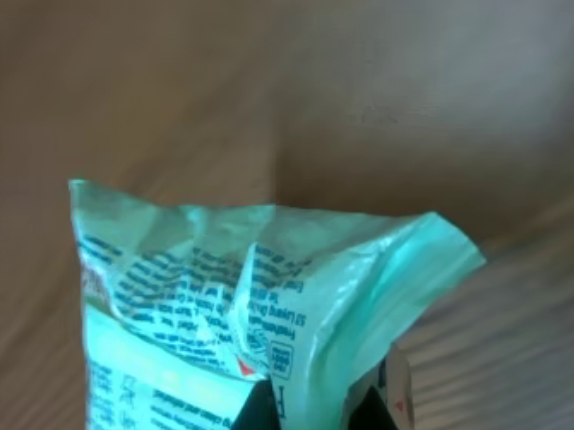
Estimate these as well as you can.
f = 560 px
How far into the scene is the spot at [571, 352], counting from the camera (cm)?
Roughly 19.7 centimeters.

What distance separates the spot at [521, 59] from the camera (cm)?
Roughly 18.5 centimeters.

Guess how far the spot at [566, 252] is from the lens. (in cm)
Roughly 19.1 centimeters.

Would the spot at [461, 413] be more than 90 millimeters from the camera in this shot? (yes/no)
Yes.

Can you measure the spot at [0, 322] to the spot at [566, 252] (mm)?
Roughly 304 millimeters.

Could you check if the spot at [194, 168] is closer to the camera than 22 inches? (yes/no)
Yes.

